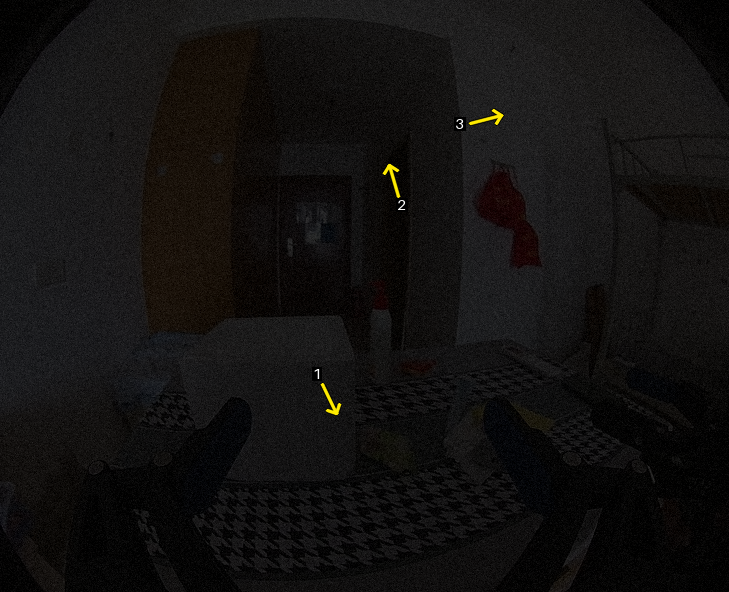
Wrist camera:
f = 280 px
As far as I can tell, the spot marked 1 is 26.6 cm from the camera.
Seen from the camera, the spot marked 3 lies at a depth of 132.6 cm.
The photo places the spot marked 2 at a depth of 267.0 cm.
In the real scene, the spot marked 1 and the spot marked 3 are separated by 199.1 cm, point to point.
